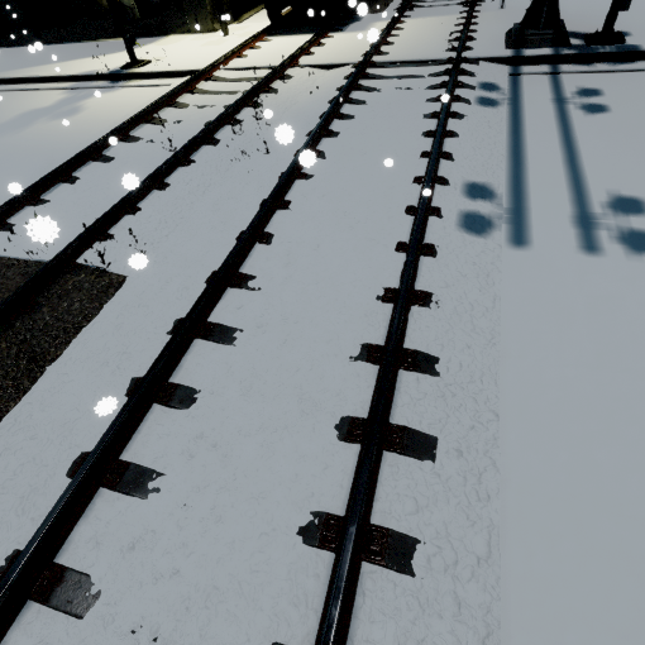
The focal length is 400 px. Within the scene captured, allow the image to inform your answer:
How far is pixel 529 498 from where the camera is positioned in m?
2.93

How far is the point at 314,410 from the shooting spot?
11.3 ft

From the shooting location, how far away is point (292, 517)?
2.82 m

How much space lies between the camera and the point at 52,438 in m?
3.48

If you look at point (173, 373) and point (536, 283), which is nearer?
point (173, 373)

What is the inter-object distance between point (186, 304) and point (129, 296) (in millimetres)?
905

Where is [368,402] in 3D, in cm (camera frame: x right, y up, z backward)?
(39, -69, -343)

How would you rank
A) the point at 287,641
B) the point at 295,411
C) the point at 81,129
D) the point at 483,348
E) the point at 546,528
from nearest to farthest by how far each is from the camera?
the point at 287,641
the point at 546,528
the point at 295,411
the point at 483,348
the point at 81,129

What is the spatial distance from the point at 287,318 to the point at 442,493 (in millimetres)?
2263

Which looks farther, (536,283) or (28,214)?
(28,214)

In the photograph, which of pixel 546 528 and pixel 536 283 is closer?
pixel 546 528

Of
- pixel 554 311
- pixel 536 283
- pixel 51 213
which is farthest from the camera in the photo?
pixel 51 213

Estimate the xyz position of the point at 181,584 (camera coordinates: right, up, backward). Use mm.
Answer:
(-936, -1744, -2594)

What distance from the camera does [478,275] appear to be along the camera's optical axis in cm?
456

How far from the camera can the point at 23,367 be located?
14.2 ft

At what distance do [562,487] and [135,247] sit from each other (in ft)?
18.7

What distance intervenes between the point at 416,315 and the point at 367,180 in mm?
2939

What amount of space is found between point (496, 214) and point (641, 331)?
226 cm

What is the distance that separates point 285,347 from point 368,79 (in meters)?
7.97

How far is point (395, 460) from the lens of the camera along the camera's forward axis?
10.1 ft

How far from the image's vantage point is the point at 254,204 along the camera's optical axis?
6.04 meters

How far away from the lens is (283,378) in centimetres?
373

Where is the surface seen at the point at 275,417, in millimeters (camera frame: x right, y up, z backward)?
(-409, -828, -3446)
